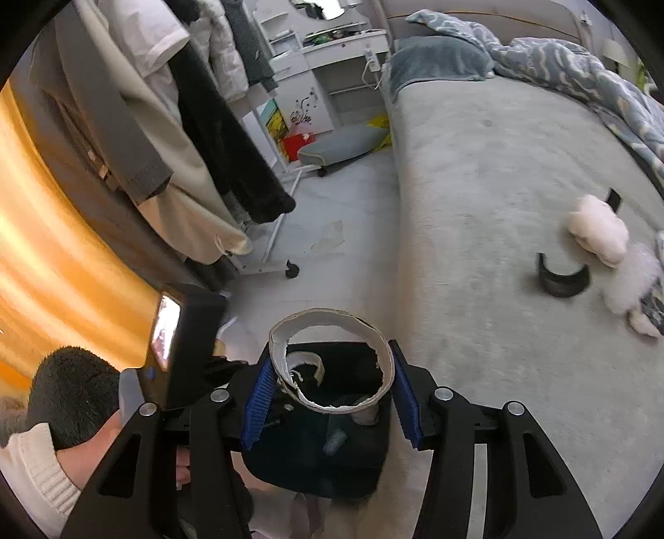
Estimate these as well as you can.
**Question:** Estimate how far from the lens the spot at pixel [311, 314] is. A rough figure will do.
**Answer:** Its depth is about 12 cm.

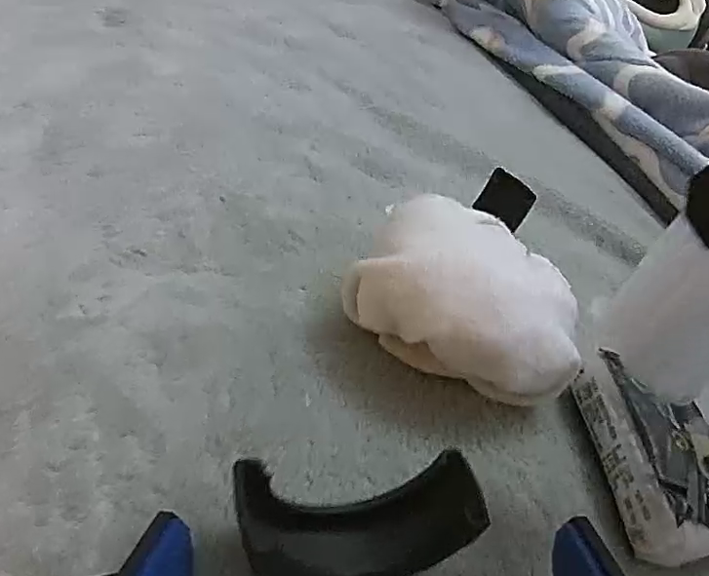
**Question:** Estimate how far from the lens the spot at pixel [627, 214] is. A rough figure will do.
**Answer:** Its depth is about 38 cm.

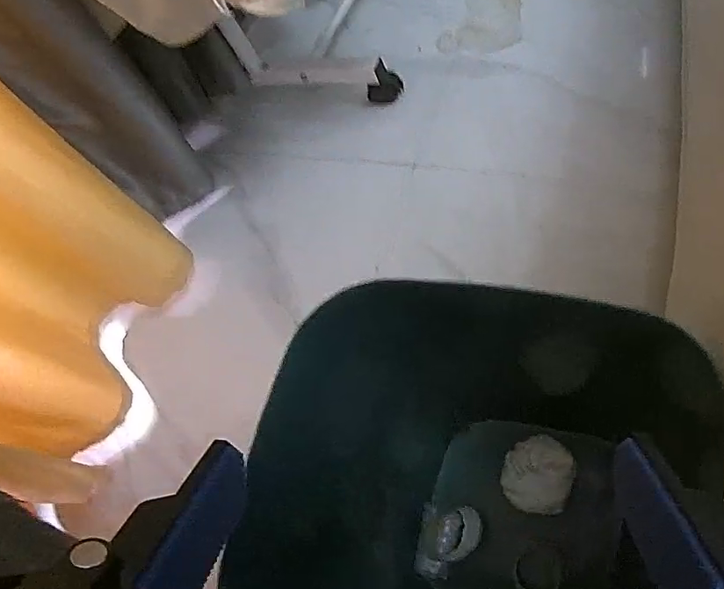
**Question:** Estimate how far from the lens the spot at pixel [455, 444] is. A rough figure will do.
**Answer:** Its depth is about 48 cm.

